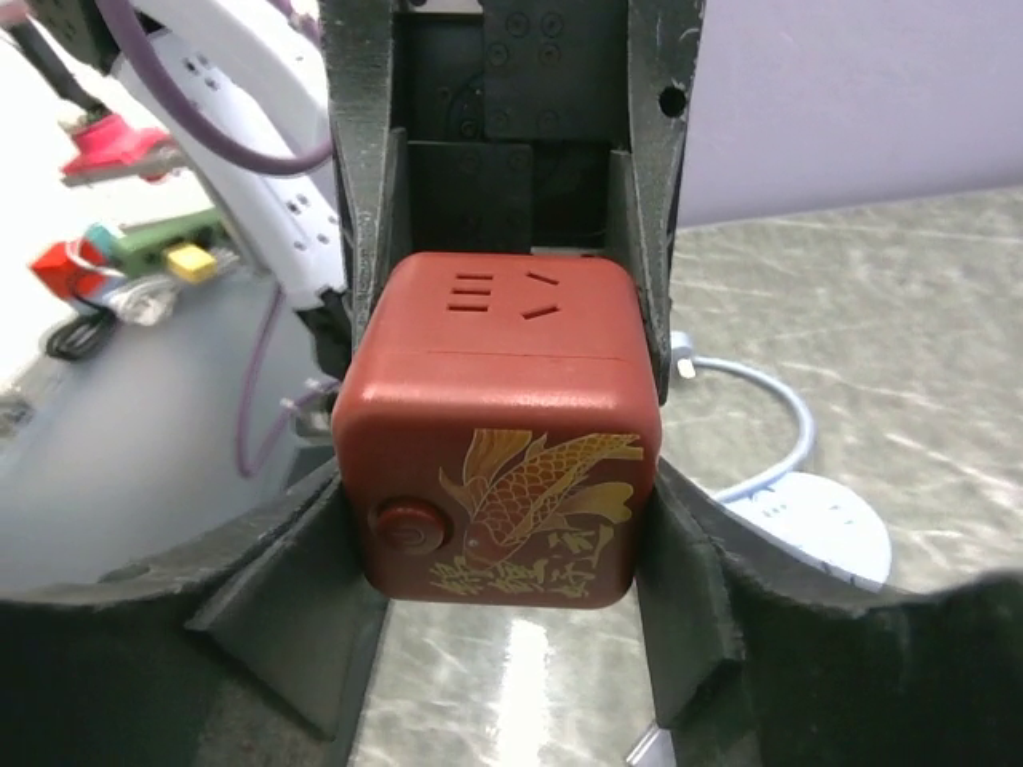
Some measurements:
Can you estimate how wide the glossy red cube adapter actually is? about 5.5 centimetres
Let me know the depth of the glossy red cube adapter. about 10.2 centimetres
